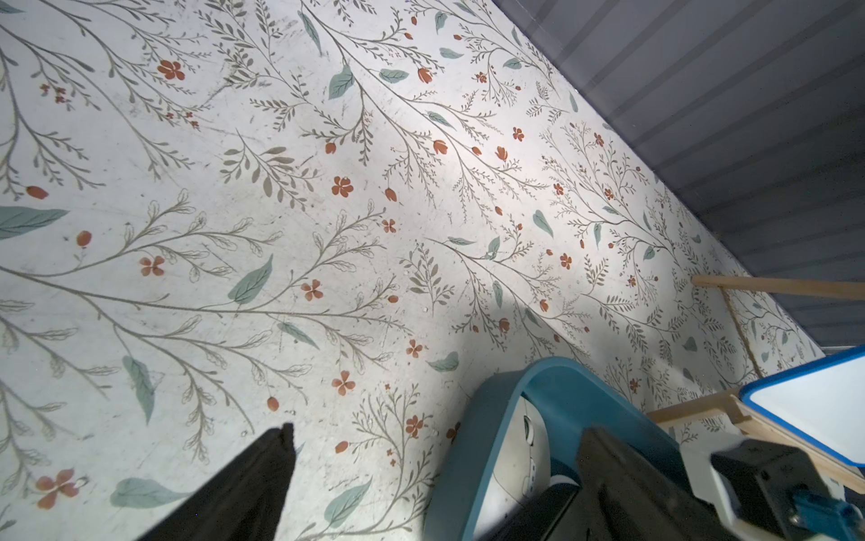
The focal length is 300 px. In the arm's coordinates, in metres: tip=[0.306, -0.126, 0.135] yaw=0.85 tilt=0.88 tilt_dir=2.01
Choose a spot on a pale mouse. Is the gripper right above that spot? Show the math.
Pale mouse: at (515, 449)
Spot straight below the gripper: (351, 407)
Gap right in the picture ≈ 0.100 m
Gap up in the picture ≈ -0.025 m
Picture right, in the arm's axes = (cos(yaw), sin(yaw)) = (cos(0.85), sin(0.85)) = (0.660, 0.751)
Picture up, in the arm's axes = (-sin(yaw), cos(yaw)) = (-0.751, 0.660)
Move = gap right × picture right + gap up × picture up = 0.100 × (0.660, 0.751) + (-0.025) × (-0.751, 0.660) = (0.085, 0.059) m
Goal = tip + move = (0.306, -0.126) + (0.085, 0.059) = (0.391, -0.067) m
Length of the move = √(0.085² + 0.059²) = 0.103 m
Lined up (within 0.02 m)? 0.103 ≥ 0.02, so no
